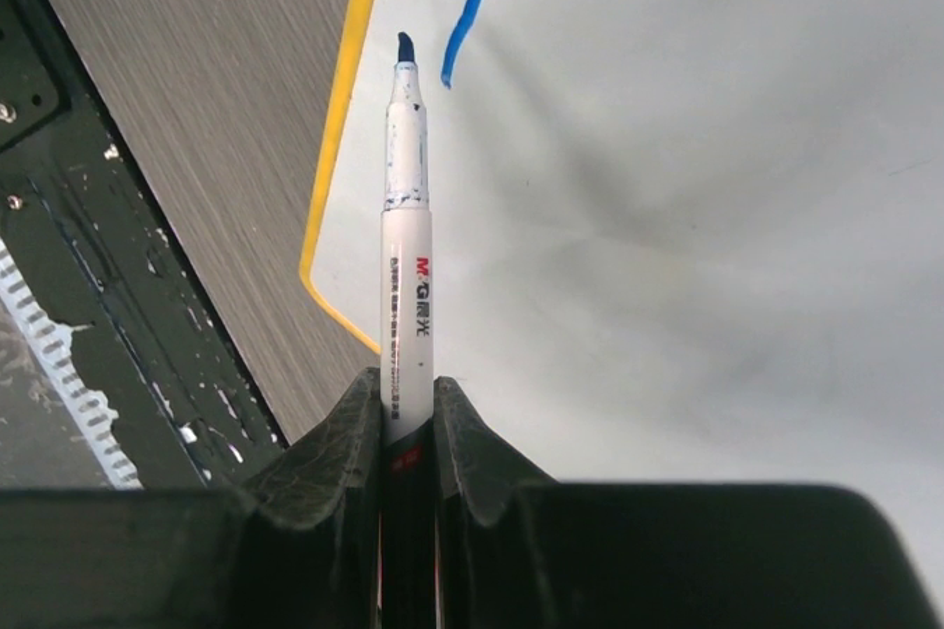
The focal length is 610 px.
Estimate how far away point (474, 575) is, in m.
0.049
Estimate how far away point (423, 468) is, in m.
0.110
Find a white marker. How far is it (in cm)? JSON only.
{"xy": [404, 309], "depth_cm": 11.6}
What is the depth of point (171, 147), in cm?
34.6
